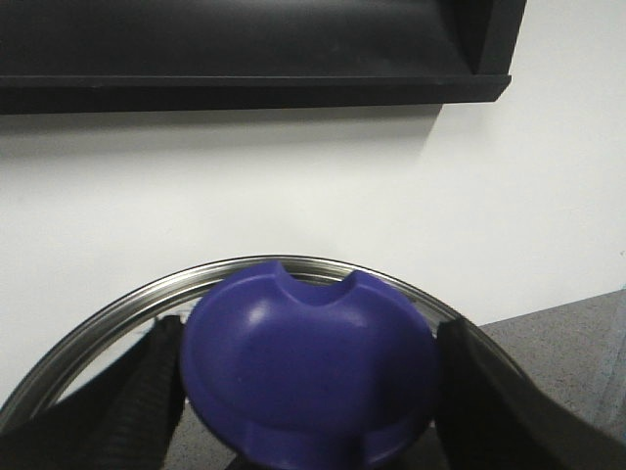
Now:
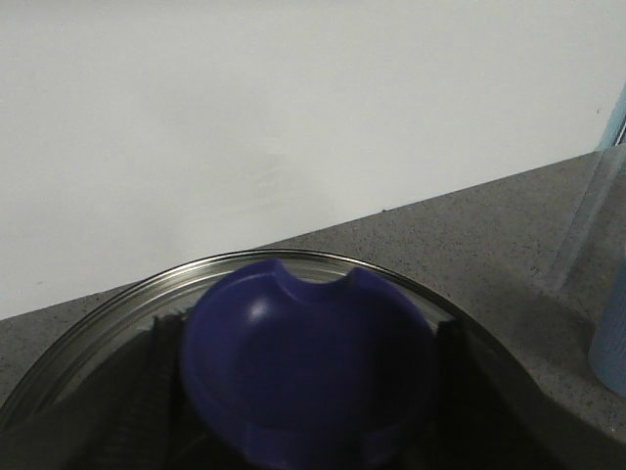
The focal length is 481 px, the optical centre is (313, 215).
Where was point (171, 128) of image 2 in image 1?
hidden
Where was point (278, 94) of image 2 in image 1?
[341, 242]
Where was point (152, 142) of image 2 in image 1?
hidden
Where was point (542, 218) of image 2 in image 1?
[574, 353]
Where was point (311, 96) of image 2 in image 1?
[367, 243]
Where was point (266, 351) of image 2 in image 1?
moved
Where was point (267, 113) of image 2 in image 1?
[332, 256]
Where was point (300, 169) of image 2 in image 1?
hidden
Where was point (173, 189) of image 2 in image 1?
hidden
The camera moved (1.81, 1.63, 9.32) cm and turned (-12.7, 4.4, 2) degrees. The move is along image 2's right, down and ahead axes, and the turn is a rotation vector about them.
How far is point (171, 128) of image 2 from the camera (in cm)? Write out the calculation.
In image 1: hidden, so can't triangulate
Depth by eye ≈ 35.7 cm
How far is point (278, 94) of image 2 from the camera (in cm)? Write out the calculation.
In image 1: (341, 242)
Lens distortion: small
Without the rotation = (341, 242) rotated by (12.7, -4.4, -2) degrees = (303, 134)
Disparity in y = 134 − 94 = 40 px
Pixels from centre = 134 − 215 = -81 px
Depth = (focal length × move down − pixels from centre × move ahead) / disparity = (481 × 1.63 − (-81) × 9.32) / 40 = (784.03 − (-754.92)) / 40 = 1538.95 / 40 = 38.5 cm
